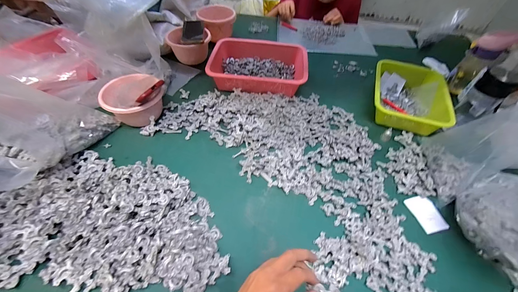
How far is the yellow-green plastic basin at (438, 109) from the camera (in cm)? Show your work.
Endpoints: (374, 98), (451, 98)
Physical size ≈ 23.0 cm
Size in pixels = 451 - 374 = 77 px
Focal length ≈ 220 px
Distance = focal length · physical size / size in pixels = 220 · 23.0 / 77 = 65.7 cm
